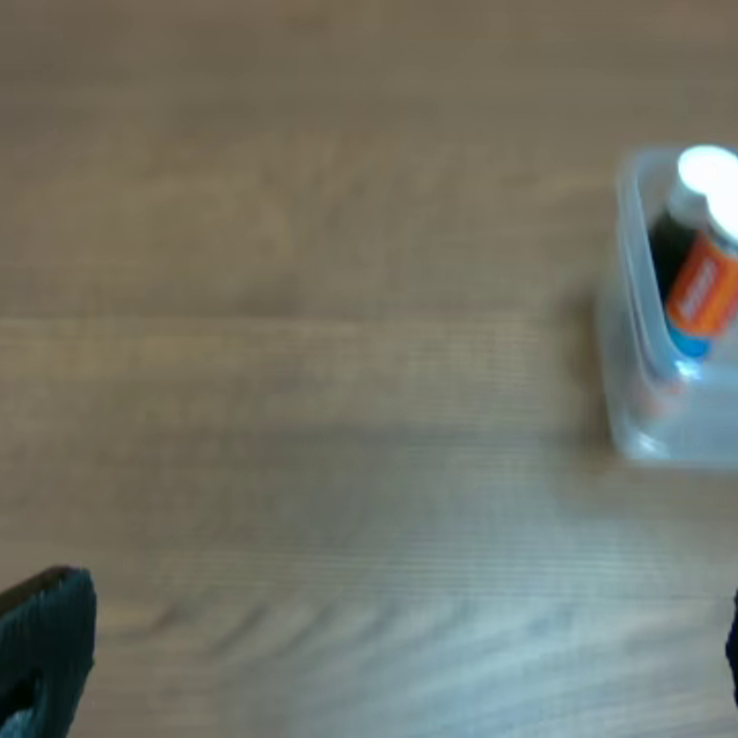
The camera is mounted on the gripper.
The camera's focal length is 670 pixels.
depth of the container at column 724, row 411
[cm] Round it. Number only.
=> 28
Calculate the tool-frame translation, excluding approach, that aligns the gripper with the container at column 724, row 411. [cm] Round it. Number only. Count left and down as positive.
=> -13, 7
